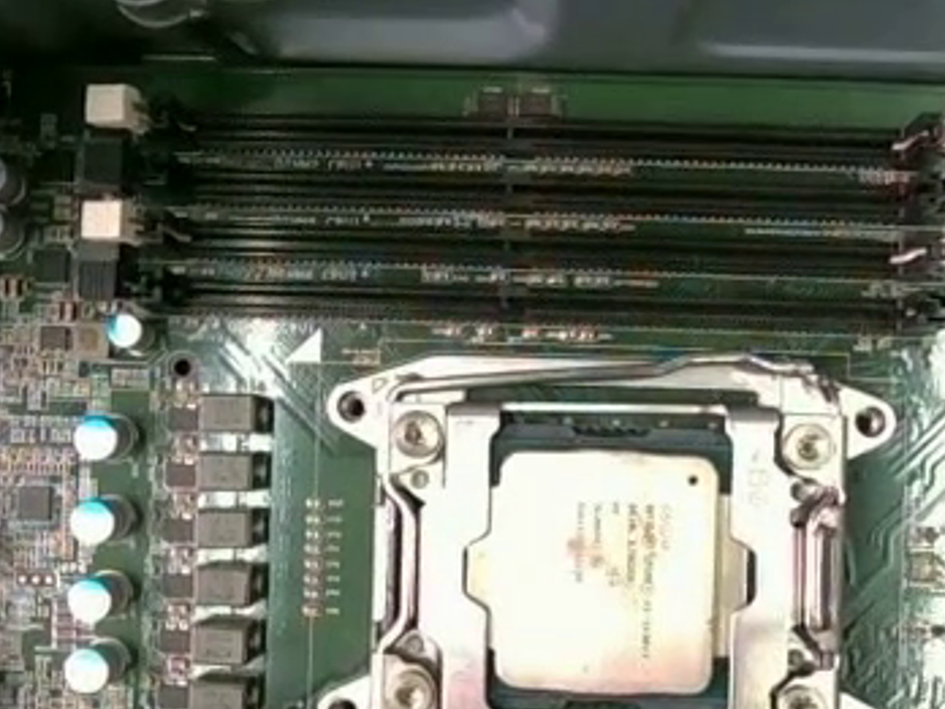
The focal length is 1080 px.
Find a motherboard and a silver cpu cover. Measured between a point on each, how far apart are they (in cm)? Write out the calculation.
Motherboard: at (378, 465), depth ≈ 19.3 cm
Silver cpu cover: at (612, 531), depth ≈ 18.8 cm
Gap in the image plane ≈ 4.3 cm
Depth gap = 19.3 − 18.8 = 0.5 cm
Total distance = √(gap in the image plane² + depth gap²) = √(4.3² + 0.5²) = 4.3 cm
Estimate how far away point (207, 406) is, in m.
0.19
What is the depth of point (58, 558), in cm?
19.8
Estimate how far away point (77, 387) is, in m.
0.20
